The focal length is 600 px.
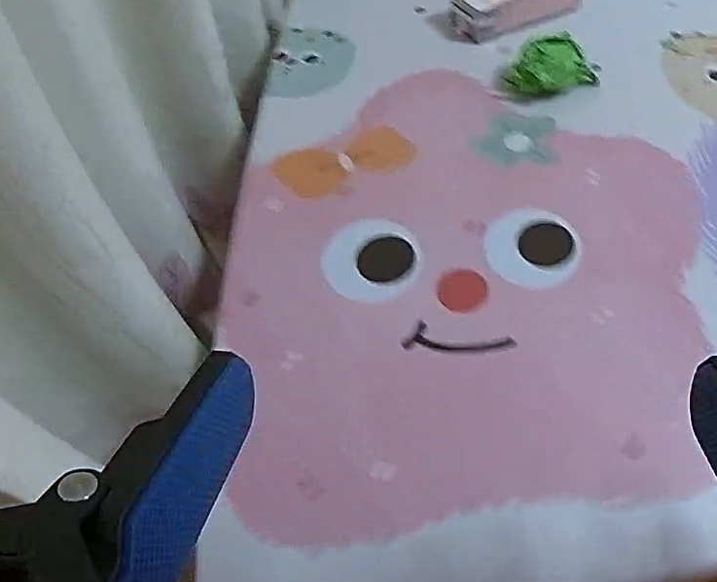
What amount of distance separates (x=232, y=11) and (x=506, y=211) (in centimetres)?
37.7

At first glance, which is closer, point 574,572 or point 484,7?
point 574,572

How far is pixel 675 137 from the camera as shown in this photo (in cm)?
46.7

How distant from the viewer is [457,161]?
1.584 feet

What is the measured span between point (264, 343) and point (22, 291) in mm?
171

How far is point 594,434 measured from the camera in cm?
35.0

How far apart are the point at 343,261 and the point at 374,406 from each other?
11.6cm

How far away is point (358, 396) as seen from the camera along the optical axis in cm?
39.1

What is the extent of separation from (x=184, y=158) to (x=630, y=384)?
448 mm

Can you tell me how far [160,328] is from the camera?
0.435m

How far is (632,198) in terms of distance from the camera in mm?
439

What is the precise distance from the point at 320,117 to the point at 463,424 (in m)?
0.309

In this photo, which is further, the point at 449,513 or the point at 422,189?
the point at 422,189

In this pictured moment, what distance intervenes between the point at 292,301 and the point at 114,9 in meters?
0.273

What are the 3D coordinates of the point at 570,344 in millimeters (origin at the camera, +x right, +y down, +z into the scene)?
(140, 38, 384)

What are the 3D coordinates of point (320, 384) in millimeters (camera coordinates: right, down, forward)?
(-26, 62, 399)

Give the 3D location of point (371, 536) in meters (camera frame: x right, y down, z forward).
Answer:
(0.003, 0.148, 0.342)

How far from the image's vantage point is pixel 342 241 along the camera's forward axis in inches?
17.98

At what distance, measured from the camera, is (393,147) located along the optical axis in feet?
1.645

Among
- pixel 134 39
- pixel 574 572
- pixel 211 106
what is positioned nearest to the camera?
pixel 574 572

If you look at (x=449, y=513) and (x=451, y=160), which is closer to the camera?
(x=449, y=513)

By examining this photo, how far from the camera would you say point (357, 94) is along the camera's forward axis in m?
0.545

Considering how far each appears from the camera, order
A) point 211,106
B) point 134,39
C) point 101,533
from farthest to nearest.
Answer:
point 211,106, point 134,39, point 101,533
